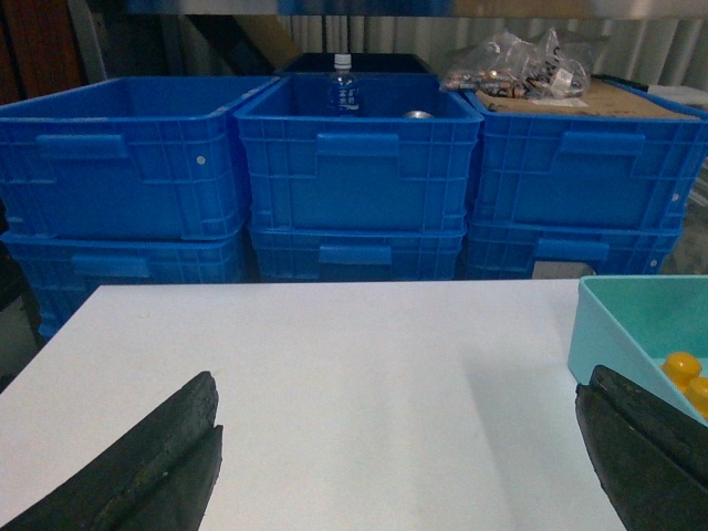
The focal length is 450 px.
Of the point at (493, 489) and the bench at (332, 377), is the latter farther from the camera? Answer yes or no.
Yes
